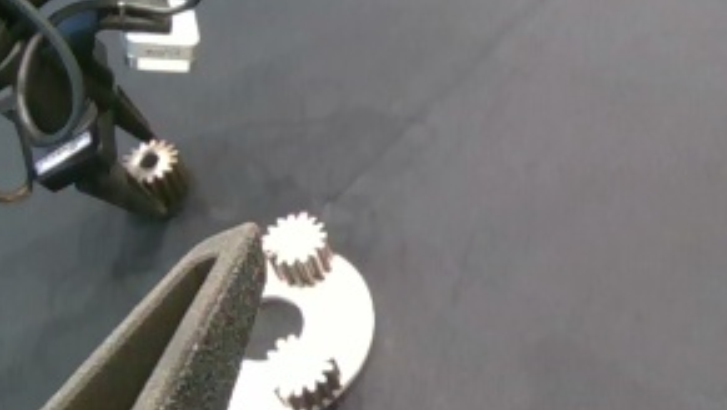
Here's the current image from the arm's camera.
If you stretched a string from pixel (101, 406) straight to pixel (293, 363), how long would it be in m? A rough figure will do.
0.39 m
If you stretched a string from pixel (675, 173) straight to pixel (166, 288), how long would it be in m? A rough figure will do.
0.52 m
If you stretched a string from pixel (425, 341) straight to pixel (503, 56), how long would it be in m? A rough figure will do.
0.27 m
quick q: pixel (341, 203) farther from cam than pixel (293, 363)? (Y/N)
Y
